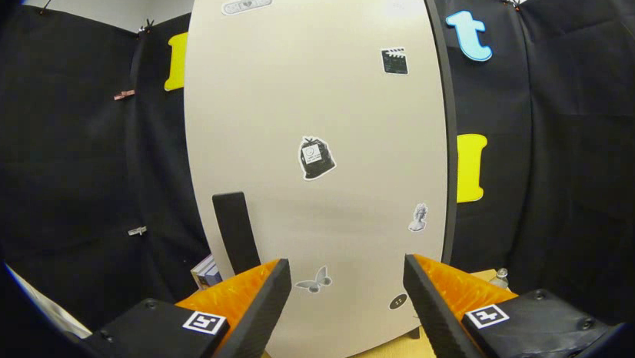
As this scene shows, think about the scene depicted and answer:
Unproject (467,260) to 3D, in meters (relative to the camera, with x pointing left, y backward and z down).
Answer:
(-0.626, -0.898, 0.424)

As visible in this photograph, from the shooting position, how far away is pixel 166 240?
3.287 feet

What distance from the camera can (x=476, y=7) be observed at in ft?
2.112

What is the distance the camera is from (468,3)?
0.647 meters

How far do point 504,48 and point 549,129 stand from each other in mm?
417

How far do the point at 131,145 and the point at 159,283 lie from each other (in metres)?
0.789

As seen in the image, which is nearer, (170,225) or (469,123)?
(469,123)

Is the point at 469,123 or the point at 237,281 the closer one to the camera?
the point at 237,281

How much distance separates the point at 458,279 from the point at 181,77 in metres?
1.217

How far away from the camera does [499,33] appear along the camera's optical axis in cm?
65.2

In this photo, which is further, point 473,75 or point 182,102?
point 182,102

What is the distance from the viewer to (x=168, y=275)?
1.020 meters

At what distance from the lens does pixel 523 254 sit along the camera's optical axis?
79.2 cm

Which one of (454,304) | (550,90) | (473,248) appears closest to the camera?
(454,304)

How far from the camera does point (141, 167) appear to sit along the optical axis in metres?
0.969

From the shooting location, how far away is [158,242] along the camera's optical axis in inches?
39.43

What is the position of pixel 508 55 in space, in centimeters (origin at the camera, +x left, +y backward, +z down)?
(-75.0, -66.3, -54.7)

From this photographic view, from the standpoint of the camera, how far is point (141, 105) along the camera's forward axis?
0.946 meters

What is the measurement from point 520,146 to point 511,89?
0.263 metres

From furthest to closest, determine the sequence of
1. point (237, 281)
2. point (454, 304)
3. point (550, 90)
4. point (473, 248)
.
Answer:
1. point (473, 248)
2. point (550, 90)
3. point (237, 281)
4. point (454, 304)

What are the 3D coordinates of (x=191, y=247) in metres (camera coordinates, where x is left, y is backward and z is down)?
(0.571, -1.005, 0.364)

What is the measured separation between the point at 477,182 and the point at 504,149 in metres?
0.189

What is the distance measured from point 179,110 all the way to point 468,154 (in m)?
1.195
